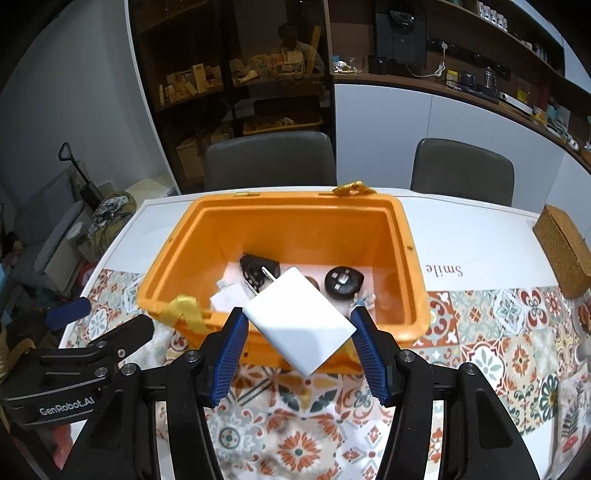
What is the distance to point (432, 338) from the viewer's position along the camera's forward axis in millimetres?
281

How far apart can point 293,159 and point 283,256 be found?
13.10 inches

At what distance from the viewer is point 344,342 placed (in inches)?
3.70

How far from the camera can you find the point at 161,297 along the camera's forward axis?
8.89 inches

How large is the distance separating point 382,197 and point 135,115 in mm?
1654

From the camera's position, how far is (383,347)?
0.079m

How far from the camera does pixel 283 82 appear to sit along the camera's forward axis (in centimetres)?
117.8

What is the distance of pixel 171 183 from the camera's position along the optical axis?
1237 millimetres

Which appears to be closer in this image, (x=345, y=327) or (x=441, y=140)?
(x=345, y=327)

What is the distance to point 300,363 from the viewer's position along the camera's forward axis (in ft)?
0.296

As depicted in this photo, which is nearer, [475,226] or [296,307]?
[296,307]

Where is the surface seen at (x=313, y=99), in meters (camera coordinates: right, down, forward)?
(0.082, -0.860, 1.052)

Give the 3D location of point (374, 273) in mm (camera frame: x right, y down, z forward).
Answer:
(119, 30, 345)

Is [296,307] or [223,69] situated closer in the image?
[296,307]

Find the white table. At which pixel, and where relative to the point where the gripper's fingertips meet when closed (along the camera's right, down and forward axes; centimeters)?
[480,240], offset (41.0, -6.8, 26.5)

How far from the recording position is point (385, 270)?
10.82 inches

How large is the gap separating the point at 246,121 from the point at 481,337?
128.3cm

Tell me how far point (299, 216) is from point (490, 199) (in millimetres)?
607
